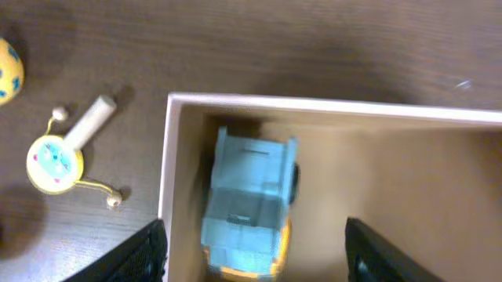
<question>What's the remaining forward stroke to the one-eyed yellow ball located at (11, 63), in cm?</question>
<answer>14.7 cm</answer>
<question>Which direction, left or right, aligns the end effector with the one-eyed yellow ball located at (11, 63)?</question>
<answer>Left</answer>
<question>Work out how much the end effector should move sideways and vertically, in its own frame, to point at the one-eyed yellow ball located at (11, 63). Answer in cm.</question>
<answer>Left by 20.1 cm, up by 4.1 cm</answer>
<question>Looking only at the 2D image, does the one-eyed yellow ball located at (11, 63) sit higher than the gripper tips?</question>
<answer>Yes</answer>
